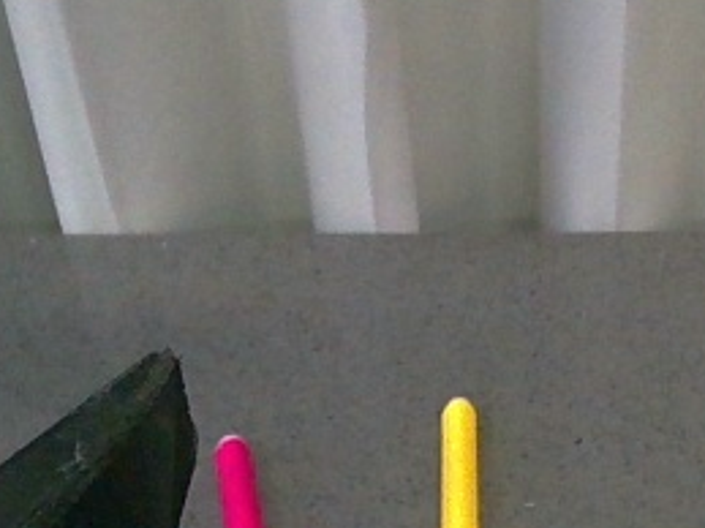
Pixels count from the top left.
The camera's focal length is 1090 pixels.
which farther the spot at (232, 453) or the spot at (246, 314): The spot at (246, 314)
direct distance the spot at (439, 1)–the spot at (74, 55): 20.0 centimetres
the spot at (232, 453)–the spot at (246, 314) distance: 12.3 centimetres
the spot at (308, 401) camera depth: 54.5 centimetres
depth to the spot at (66, 44): 60.2 centimetres
